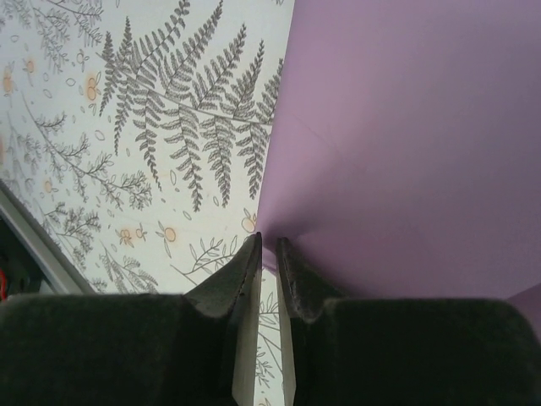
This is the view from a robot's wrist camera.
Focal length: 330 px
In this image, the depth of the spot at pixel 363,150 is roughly 126 mm.
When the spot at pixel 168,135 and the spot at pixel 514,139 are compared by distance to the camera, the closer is the spot at pixel 514,139.
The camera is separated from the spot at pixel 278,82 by 141 mm.
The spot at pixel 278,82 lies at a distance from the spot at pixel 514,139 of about 88 mm.
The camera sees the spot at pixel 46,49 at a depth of 230 mm.
